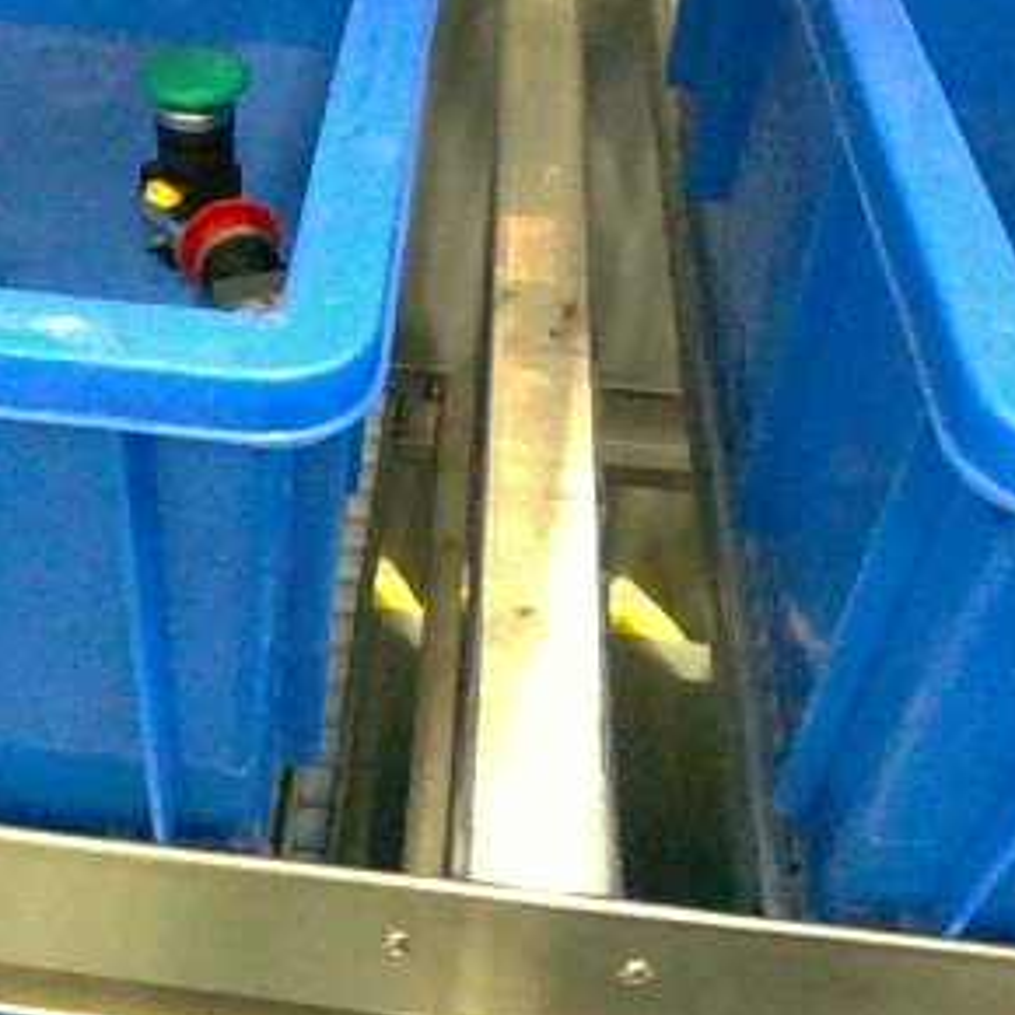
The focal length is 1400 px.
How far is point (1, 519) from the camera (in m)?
0.269
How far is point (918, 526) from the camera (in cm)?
27.4
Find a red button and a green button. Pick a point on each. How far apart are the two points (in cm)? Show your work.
Red button: at (236, 250), depth ≈ 50.5 cm
Green button: at (201, 82), depth ≈ 53.2 cm
Difference in the image plane ≈ 7.1 cm
Depth difference = 53.2 - 50.5 = 2.7 cm
Straight-line distance = √(difference in the image plane² + depth difference²) = √(7.1² + 2.7²) = 7.6 cm
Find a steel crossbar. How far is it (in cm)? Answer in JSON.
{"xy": [257, 922], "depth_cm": 31.8}
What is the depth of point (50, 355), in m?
0.226
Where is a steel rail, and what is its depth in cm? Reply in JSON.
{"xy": [537, 334], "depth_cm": 45.7}
